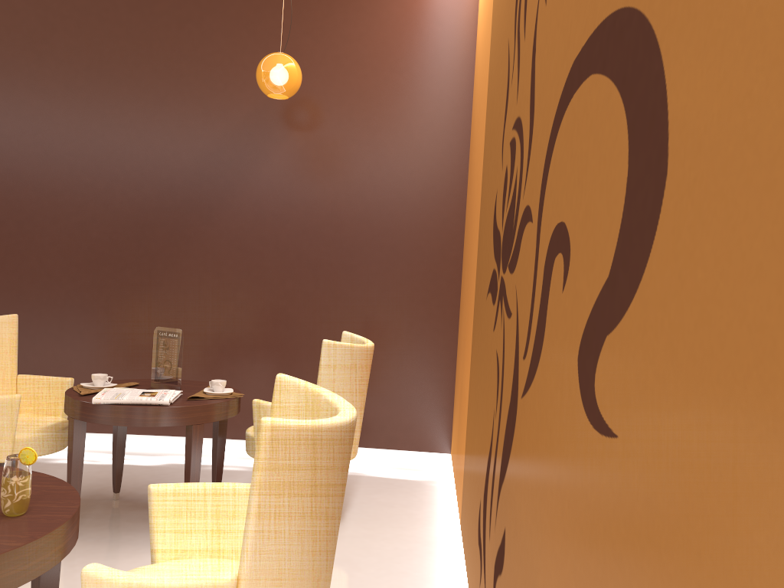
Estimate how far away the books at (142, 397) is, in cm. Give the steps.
Endpoints: (94, 395), (178, 397)
Real span ≈ 41.1 cm
Span in the image = sqrt((178 - 94)^2 + (397 - 395)^2) = 84 px
Focal length ≈ 680 px
Distance from the camera = focal length * real span / span in the image = 680 * 41.1 / 84 = 332.7 cm
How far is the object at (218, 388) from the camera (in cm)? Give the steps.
Endpoints: (203, 391), (233, 391)
Real span ≈ 16.2 cm
Span in the image = 233 - 203 = 30 px
Distance from the camera = focal length * real span / span in the image = 680 * 16.2 / 30 = 367.2 cm
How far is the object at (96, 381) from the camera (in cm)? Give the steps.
Endpoints: (79, 385), (116, 383)
Real span ≈ 19.1 cm
Span in the image = sqrt((116 - 79)^2 + (385 - 383)^2) = 37 px
Distance from the camera = focal length * real span / span in the image = 680 * 19.1 / 37 = 351.0 cm
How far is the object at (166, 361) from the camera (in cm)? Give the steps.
Endpoints: (168, 327), (165, 388)
Real span ≈ 32.2 cm
Span in the image = sqrt((168 - 165)^2 + (388 - 327)^2) = 61 px
Distance from the camera = focal length * real span / span in the image = 680 * 32.2 / 61 = 359.0 cm
